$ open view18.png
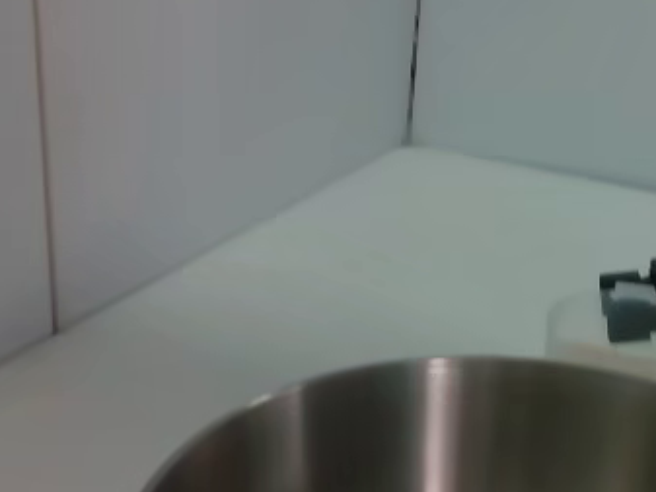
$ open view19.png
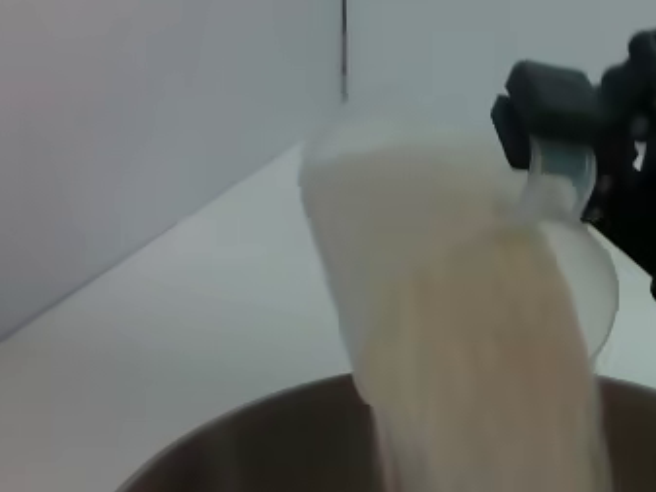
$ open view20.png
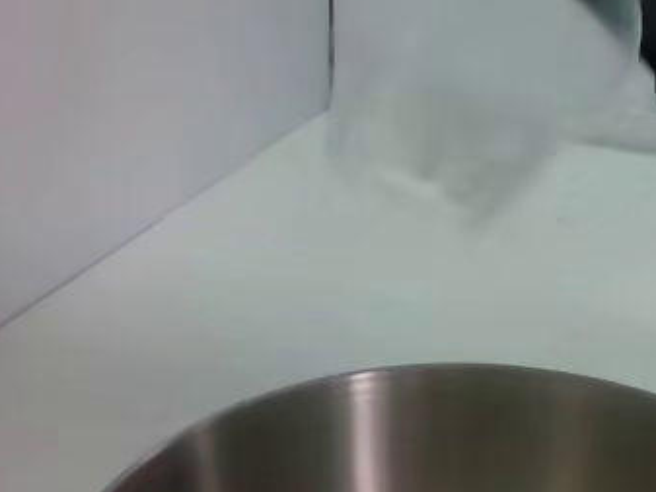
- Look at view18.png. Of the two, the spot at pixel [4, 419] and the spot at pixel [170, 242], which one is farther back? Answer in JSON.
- {"result": "spot at pixel [170, 242]"}
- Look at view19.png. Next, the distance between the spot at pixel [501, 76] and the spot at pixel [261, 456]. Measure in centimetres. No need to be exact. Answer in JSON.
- {"result_cm": 54}
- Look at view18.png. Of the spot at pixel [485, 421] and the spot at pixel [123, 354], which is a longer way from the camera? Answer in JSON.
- {"result": "spot at pixel [123, 354]"}
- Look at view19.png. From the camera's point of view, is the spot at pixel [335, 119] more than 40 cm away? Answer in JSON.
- {"result": true}
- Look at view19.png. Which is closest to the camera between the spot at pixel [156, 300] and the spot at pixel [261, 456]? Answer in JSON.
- {"result": "spot at pixel [261, 456]"}
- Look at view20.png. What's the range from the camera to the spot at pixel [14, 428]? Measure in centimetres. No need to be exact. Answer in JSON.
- {"result_cm": 51}
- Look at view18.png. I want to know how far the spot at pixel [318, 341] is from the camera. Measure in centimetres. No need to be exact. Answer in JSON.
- {"result_cm": 60}
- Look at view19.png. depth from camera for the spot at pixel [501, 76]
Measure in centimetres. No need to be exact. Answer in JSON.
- {"result_cm": 84}
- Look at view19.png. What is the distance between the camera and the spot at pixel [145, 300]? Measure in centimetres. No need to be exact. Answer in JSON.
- {"result_cm": 62}
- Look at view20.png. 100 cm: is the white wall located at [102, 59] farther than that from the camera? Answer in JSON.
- {"result": false}
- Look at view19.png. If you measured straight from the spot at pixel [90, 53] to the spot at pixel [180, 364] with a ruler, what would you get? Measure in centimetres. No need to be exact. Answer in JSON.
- {"result_cm": 16}
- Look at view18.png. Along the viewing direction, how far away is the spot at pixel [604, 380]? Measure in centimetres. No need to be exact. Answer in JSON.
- {"result_cm": 40}
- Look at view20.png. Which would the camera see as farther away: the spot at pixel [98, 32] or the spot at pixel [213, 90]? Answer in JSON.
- {"result": "spot at pixel [213, 90]"}
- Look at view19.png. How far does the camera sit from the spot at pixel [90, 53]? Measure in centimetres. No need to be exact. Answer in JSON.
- {"result_cm": 61}
